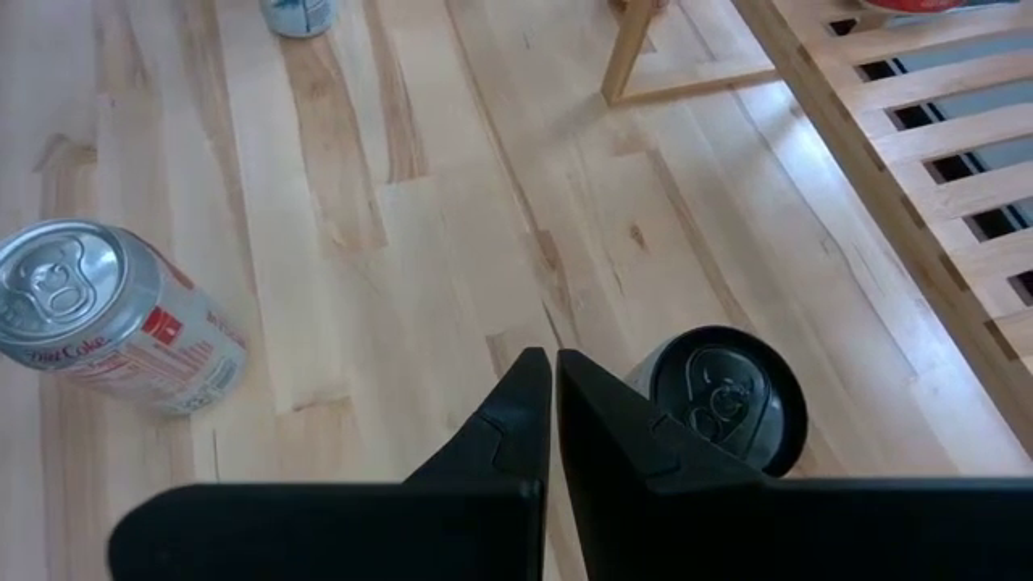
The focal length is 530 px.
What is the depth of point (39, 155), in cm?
35.8
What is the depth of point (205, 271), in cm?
33.7
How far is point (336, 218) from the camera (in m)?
0.361
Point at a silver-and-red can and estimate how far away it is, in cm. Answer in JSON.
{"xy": [113, 323], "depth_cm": 20.5}
